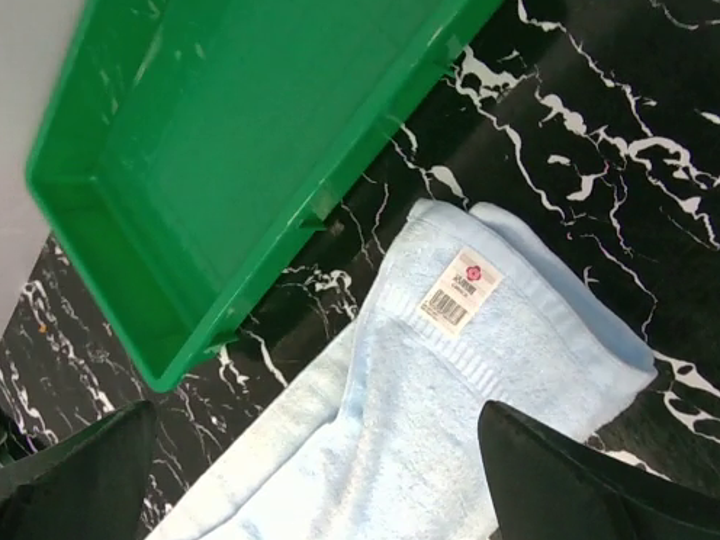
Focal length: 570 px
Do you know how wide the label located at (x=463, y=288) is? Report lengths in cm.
3 cm
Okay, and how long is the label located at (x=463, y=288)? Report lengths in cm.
5 cm
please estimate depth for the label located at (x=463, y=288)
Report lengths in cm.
34 cm
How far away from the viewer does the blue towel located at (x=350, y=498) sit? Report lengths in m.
0.42 m
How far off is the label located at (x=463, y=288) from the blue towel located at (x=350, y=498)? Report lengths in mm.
181 mm
